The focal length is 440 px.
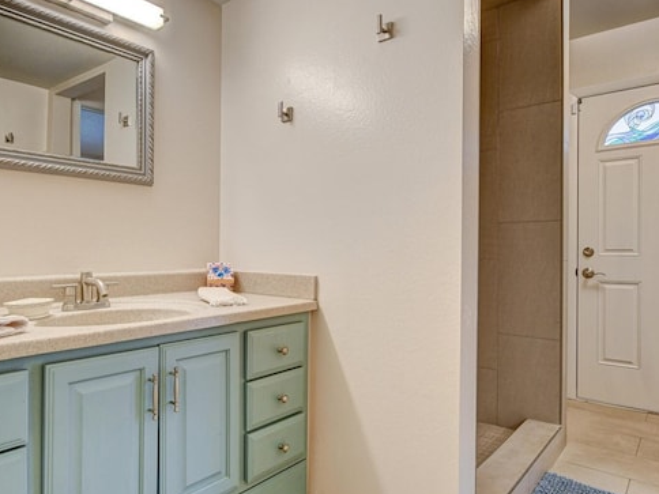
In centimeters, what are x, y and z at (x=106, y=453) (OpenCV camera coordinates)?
(-57, 53, 110)

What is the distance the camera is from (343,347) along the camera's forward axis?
1.67 meters

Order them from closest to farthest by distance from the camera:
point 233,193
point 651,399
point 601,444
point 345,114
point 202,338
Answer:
1. point 202,338
2. point 345,114
3. point 233,193
4. point 601,444
5. point 651,399

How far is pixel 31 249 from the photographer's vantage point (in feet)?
4.87

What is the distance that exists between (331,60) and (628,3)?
6.79 ft

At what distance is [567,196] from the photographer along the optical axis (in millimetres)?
2411

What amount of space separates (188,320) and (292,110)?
989 millimetres

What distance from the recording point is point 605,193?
9.94 feet

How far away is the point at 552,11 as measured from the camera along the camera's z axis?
2.36m

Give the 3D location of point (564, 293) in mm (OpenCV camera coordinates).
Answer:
(1188, 236, 2359)

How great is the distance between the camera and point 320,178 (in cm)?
174

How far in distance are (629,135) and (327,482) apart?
2.80m

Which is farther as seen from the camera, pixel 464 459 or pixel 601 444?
pixel 601 444

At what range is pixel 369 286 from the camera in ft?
5.25

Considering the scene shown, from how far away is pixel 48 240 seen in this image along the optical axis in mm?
1531

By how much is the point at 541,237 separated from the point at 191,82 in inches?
75.7

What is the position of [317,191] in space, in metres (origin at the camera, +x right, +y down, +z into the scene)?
(-0.05, -0.22, 1.74)

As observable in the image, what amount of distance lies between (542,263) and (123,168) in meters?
2.09

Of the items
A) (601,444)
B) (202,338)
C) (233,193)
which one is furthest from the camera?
(601,444)

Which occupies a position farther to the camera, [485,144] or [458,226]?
[485,144]

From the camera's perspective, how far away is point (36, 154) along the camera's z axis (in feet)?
4.86

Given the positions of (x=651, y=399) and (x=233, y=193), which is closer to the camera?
(x=233, y=193)

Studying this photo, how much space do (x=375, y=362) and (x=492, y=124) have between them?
1627 millimetres
